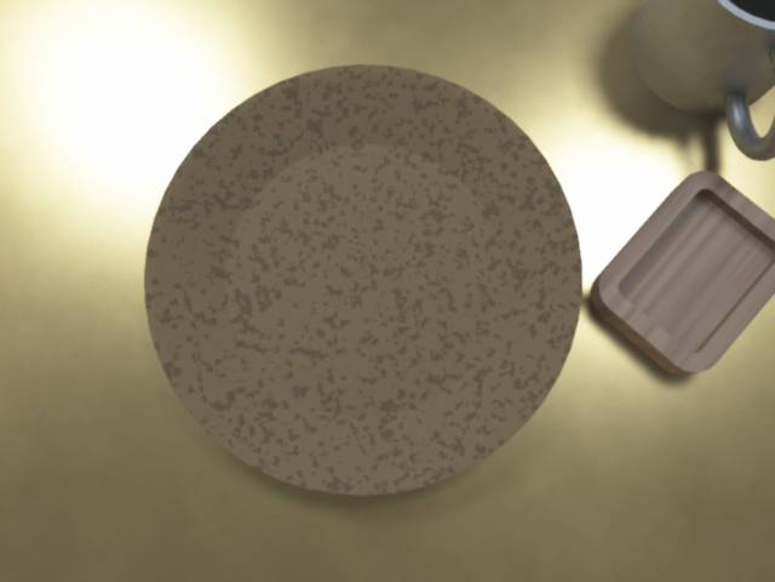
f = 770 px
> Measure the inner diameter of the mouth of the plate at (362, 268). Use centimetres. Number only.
18.9
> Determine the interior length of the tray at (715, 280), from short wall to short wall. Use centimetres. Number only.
6.3
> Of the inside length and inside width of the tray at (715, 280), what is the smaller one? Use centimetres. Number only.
4.5
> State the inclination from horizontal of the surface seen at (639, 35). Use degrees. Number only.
90
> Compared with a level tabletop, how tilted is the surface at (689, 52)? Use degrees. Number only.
90
